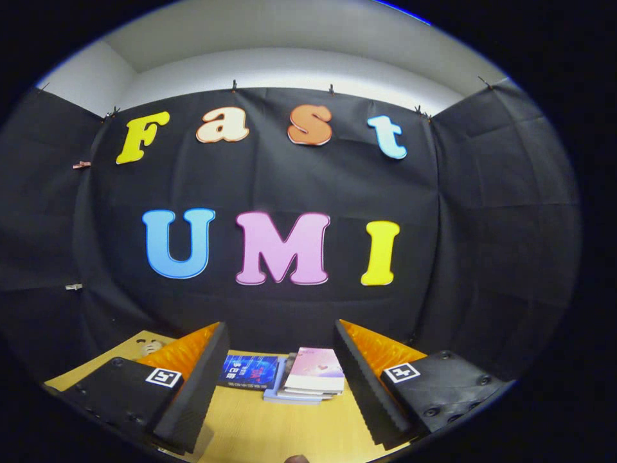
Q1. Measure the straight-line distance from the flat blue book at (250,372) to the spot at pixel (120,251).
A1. 0.835 m or so.

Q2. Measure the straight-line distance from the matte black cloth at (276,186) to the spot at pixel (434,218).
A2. 0.773 m or so.

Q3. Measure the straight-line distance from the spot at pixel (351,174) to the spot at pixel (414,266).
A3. 0.551 m or so.

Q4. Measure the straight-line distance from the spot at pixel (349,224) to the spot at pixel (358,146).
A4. 0.414 m or so.

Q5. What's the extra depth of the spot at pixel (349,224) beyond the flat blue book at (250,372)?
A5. That's about 0.364 m.

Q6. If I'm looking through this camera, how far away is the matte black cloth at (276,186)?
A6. About 0.812 m from the camera.

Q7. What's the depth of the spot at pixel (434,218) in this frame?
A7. The camera is 0.920 m from the spot at pixel (434,218).

